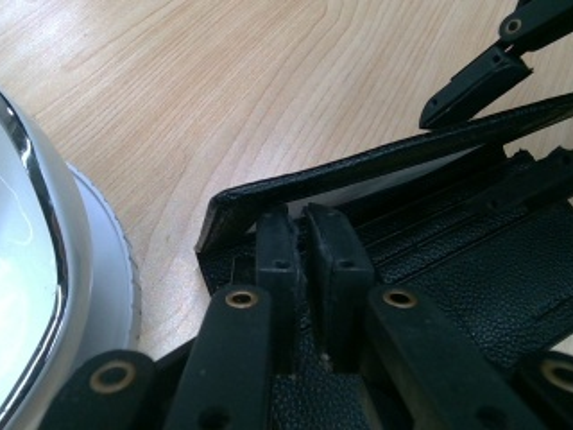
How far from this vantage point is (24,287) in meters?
0.140

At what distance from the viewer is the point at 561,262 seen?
0.666 feet

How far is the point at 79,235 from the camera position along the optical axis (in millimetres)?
99

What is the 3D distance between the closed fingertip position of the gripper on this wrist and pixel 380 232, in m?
0.091

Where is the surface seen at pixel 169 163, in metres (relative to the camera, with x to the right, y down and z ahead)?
(-0.060, -0.026, 0.194)

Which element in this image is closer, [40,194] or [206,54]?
[40,194]

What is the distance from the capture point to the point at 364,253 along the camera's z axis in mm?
81

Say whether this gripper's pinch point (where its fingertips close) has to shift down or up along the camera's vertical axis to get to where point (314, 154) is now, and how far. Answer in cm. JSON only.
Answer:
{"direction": "up", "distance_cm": 4.0}

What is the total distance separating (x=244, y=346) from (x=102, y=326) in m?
0.106

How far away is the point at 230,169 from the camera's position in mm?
199

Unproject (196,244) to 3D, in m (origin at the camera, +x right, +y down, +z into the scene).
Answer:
(-0.041, 0.013, 0.173)

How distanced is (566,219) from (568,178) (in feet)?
0.363

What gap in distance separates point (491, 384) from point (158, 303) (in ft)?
0.456

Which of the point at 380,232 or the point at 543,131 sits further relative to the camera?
the point at 543,131

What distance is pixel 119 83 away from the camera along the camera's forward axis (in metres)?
0.209

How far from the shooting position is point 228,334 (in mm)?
62

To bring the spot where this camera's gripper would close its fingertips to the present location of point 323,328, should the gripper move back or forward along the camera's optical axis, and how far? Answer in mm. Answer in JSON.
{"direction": "back", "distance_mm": 33}

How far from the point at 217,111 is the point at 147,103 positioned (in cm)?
3.8

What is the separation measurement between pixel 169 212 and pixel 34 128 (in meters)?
0.091

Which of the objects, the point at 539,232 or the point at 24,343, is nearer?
the point at 24,343

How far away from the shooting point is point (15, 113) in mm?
88

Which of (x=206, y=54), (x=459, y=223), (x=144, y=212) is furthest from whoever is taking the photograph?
(x=206, y=54)

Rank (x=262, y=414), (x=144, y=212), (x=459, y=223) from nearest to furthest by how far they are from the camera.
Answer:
(x=262, y=414) → (x=144, y=212) → (x=459, y=223)

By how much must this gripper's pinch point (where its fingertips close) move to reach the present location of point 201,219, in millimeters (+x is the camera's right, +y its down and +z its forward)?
(-42, -5, 70)

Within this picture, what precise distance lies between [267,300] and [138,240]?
0.122 m

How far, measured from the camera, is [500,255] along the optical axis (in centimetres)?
19.9

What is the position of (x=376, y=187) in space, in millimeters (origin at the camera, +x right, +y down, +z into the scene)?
(38, -12, 167)
